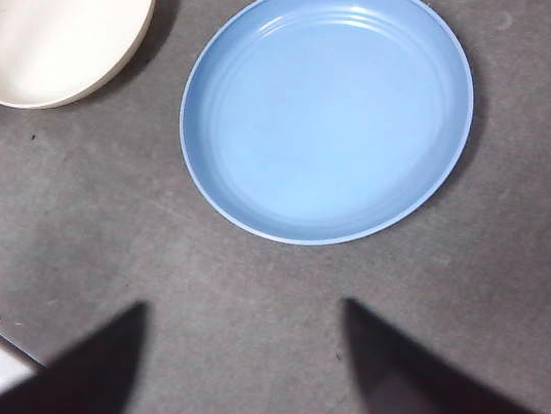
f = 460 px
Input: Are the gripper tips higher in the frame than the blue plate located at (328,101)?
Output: No.
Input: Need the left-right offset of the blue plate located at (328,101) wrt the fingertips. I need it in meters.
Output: 0.062 m right or so.
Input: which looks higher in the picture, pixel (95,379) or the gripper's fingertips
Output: In the picture, the gripper's fingertips appear higher than pixel (95,379).
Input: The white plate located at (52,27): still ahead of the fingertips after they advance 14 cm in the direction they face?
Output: Yes.
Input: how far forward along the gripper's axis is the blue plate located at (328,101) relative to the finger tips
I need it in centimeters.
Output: 23.9 cm from the fingertips.
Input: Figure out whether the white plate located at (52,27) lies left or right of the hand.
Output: The answer is left.
